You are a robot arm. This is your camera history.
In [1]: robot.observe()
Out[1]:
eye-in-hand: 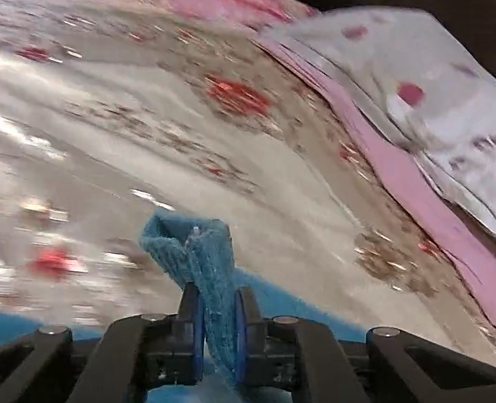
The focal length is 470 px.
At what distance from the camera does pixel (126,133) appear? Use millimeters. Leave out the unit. 454
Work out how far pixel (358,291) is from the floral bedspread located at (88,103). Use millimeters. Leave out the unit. 328
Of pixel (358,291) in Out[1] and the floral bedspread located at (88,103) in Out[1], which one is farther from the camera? floral bedspread located at (88,103) in Out[1]
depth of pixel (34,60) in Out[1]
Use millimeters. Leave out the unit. 480
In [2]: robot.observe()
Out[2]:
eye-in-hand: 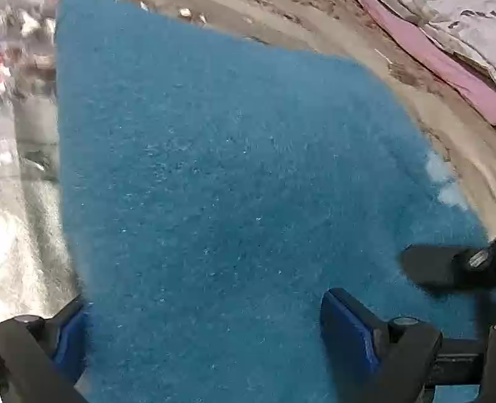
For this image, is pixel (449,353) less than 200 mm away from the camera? yes
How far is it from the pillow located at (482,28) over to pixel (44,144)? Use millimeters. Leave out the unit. 741
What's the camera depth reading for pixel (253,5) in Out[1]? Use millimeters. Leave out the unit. 998
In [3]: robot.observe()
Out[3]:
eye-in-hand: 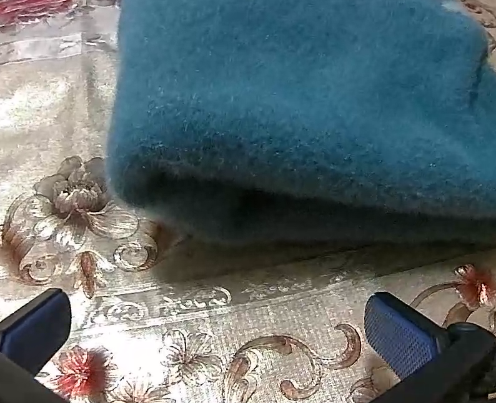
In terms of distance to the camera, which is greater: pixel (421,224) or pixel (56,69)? pixel (56,69)
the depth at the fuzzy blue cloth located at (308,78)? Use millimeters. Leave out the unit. 194
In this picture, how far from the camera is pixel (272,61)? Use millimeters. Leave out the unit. 197
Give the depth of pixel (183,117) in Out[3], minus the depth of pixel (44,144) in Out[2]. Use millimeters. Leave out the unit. -86
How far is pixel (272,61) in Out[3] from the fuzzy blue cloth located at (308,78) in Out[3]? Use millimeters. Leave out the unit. 18
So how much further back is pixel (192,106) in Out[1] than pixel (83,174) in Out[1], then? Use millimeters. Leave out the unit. 171
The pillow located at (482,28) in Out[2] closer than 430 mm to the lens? no
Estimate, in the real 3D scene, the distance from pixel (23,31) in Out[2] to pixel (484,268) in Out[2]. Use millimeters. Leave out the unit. 368
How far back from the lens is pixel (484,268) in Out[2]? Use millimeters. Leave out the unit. 201
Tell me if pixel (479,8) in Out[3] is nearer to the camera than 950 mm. yes
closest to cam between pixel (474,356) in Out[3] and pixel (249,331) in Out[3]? pixel (474,356) in Out[3]
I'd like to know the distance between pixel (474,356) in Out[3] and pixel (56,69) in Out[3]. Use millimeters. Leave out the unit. 290
